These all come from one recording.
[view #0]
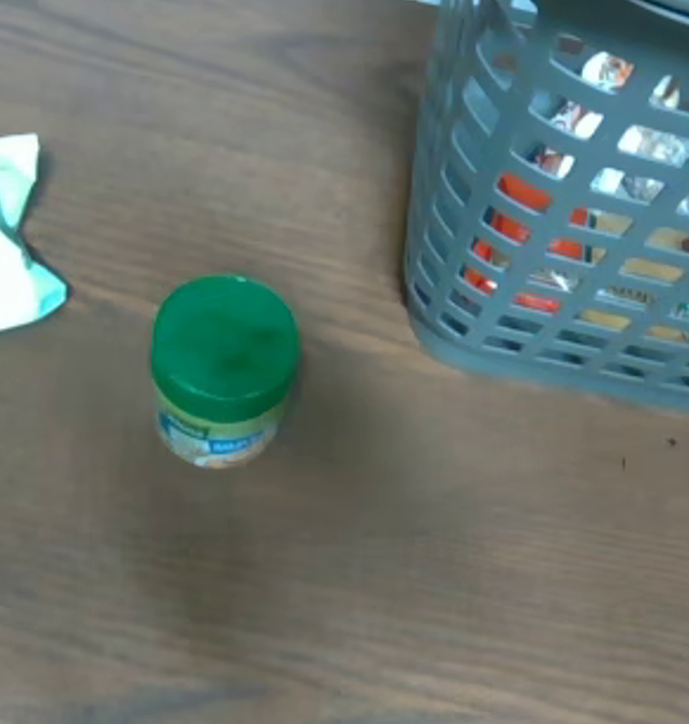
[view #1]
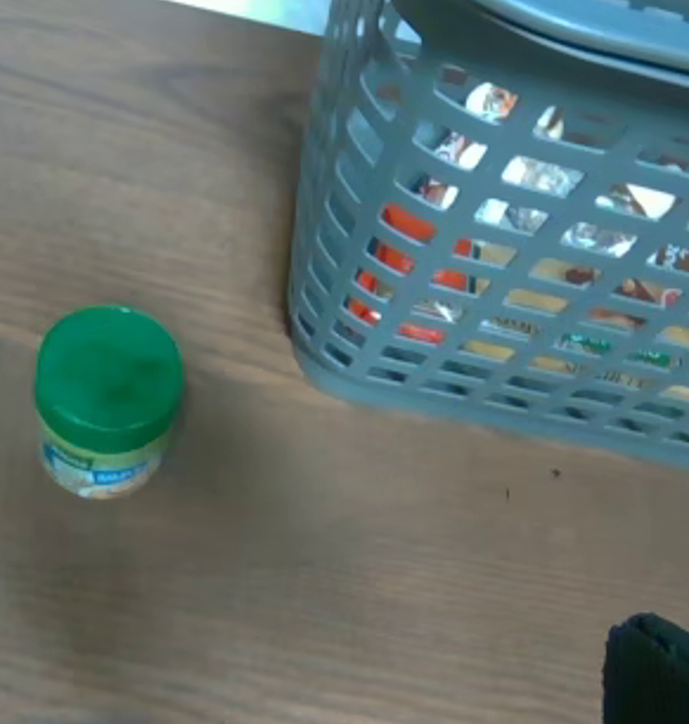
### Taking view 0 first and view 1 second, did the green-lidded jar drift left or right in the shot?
Left

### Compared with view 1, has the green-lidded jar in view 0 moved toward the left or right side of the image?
Right

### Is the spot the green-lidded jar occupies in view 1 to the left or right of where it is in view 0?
Left

